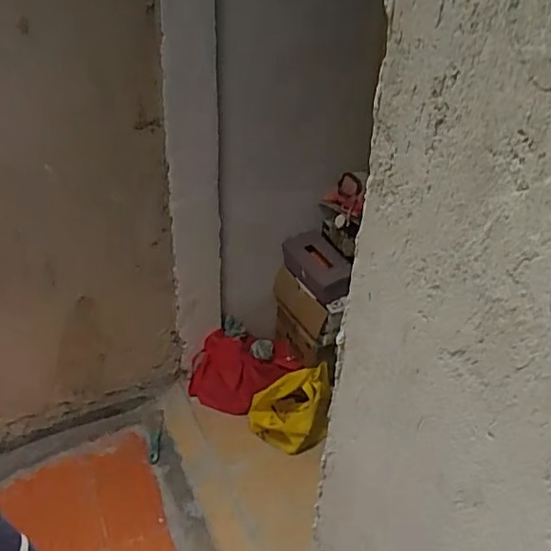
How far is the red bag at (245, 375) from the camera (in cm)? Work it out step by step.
Endpoints: (192, 367), (302, 367)
Physical size: about 34.9 cm
Size in pixels = 302 - 192 = 110 px
Focal length: about 590 px
Depth = focal length * physical size / size in pixels = 590 * 34.9 / 110 = 187.2 cm
